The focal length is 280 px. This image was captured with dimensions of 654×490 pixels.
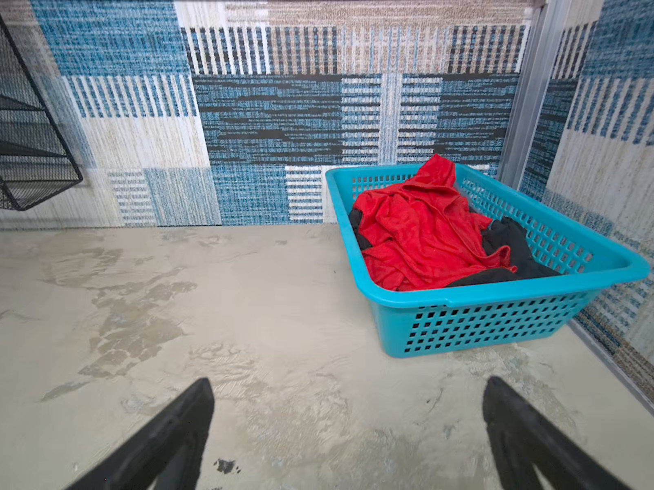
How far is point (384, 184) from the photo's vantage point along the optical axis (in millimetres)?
506

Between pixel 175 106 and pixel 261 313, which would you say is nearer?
pixel 261 313

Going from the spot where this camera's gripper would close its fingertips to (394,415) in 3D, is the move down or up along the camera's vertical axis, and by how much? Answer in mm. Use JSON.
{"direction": "down", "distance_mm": 87}

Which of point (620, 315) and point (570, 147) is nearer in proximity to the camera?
point (620, 315)

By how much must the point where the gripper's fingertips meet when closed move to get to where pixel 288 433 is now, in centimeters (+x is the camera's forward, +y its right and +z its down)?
(13.3, -3.7, 9.4)

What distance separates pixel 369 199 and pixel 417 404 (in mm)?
234

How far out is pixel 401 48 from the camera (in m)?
0.44

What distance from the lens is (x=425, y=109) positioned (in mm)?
474

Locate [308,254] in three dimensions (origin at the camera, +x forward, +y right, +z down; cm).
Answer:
(45.9, -2.8, 1.5)

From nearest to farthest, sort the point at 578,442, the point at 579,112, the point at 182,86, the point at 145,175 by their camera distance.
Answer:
the point at 578,442, the point at 579,112, the point at 182,86, the point at 145,175

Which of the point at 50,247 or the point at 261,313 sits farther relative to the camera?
the point at 50,247

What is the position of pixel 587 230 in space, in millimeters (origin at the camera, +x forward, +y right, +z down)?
(266, 273, -14)

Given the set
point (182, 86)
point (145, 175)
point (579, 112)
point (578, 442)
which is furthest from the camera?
point (145, 175)

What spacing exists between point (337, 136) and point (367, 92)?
0.09 m

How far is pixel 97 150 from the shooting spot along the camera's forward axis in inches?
21.24

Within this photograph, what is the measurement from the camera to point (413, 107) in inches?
18.66

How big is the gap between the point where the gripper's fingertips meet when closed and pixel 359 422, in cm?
16.3

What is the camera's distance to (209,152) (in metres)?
0.53

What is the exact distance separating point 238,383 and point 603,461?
30.2cm

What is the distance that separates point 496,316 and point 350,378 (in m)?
0.15

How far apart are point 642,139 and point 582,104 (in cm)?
10.1

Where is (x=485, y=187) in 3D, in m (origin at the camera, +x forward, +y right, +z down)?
(0.419, 0.254, -0.086)

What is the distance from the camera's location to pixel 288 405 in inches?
9.72

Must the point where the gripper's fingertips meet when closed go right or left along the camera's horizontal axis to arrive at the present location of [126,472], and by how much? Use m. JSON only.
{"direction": "left", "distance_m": 0.050}

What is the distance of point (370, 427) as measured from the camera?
22.6 centimetres

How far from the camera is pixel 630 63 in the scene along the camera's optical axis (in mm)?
279

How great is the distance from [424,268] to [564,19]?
405mm
